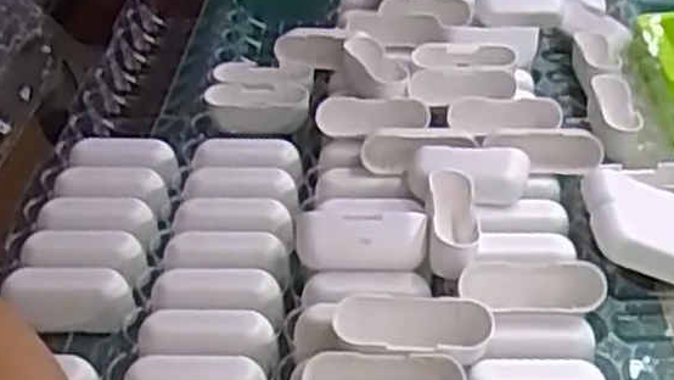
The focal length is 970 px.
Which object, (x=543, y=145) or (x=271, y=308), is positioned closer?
(x=271, y=308)

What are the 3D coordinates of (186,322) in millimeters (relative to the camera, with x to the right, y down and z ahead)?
(-70, 61, 448)

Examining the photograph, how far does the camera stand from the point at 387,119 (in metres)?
0.562

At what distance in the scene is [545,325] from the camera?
438mm

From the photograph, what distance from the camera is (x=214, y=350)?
1.427 ft

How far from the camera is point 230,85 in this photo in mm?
634

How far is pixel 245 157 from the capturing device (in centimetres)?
56.5

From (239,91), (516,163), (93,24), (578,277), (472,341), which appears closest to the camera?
(472,341)

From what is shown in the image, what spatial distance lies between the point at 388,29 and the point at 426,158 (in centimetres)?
17.2

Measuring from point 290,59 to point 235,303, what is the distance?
250mm

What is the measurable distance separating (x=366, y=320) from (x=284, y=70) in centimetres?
29.7

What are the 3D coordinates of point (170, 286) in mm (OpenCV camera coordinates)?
(-80, 47, 468)

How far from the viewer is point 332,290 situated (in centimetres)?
46.8

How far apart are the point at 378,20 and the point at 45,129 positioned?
982mm

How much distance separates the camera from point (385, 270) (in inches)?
18.54

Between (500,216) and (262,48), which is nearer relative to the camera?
(500,216)

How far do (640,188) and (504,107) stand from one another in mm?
96

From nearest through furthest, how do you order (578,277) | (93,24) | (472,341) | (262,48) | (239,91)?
(472,341) < (578,277) < (239,91) < (262,48) < (93,24)

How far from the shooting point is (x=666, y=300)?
487 millimetres

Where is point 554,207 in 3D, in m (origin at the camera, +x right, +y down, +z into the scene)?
(0.117, 0.010, 0.516)

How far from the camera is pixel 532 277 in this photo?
1.455 ft

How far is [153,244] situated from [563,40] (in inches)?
13.73

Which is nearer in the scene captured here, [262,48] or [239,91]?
[239,91]
